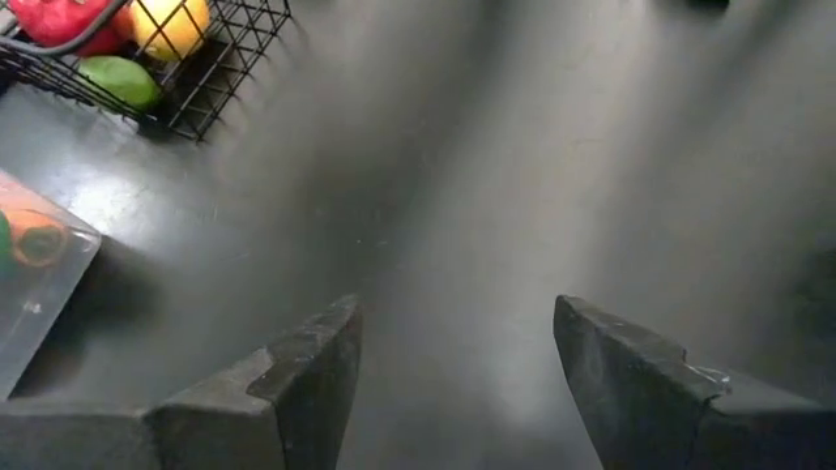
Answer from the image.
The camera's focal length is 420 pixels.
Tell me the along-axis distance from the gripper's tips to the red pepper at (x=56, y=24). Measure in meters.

0.241

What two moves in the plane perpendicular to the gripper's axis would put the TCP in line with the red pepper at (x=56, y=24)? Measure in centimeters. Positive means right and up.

[-27.5, 9.8]

